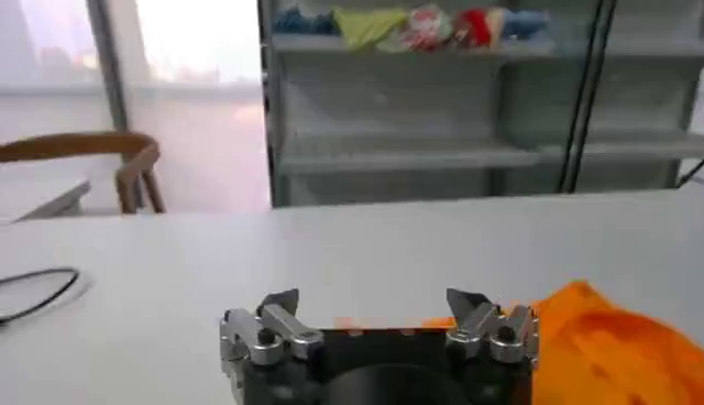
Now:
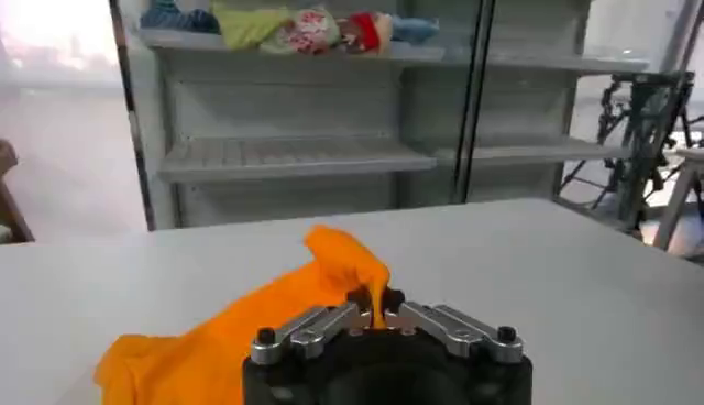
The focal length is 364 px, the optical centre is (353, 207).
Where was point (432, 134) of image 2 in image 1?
[536, 129]
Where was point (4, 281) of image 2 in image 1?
[220, 238]
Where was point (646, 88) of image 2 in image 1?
out of view
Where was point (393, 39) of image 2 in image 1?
[504, 33]
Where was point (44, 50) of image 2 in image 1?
[181, 59]
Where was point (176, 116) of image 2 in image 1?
[287, 114]
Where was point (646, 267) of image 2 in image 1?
out of view
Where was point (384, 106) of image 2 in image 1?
[481, 102]
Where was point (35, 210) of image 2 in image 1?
[165, 198]
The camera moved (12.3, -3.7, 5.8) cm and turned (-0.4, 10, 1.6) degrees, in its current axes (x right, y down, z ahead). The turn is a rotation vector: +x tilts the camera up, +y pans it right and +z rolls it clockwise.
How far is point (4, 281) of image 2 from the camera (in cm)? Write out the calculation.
In image 1: (220, 238)
Lens distortion: small
Without the rotation = (220, 238) rotated by (0.4, -10, -1.6) degrees = (143, 243)
Shift in x = 143 − 4 = 139 px
Pixels from centre = 143 − 353 = -210 px
Depth = (focal length × move right − pixels from centre × move ahead) / shift = (364 × 12.3 − (-210) × 5.8) / 139 = (4477.2 − (-1218)) / 139 = 5695.2 / 139 = 41.0 cm
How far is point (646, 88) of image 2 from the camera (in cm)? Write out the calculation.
In image 1: out of view, so can't triangulate
Depth ≈ 174.5 cm
